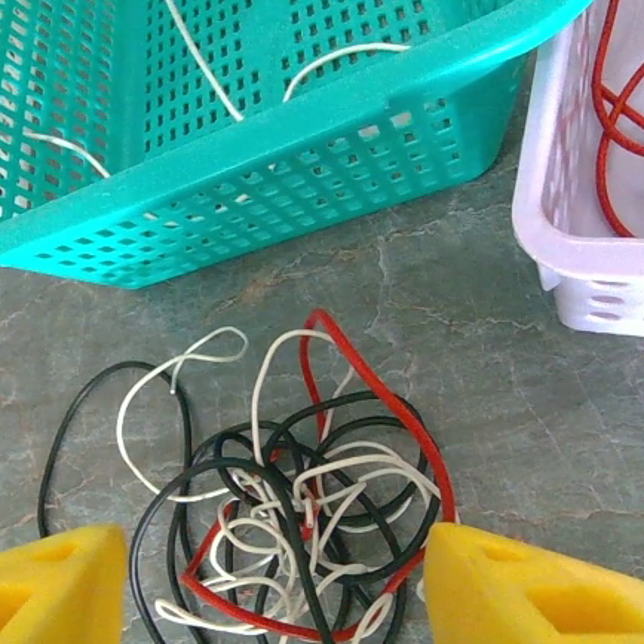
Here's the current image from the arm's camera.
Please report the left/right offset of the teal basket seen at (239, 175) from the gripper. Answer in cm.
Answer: left: 1.0
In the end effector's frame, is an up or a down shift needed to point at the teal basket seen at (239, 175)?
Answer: up
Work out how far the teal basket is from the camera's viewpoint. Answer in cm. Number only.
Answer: 16.3
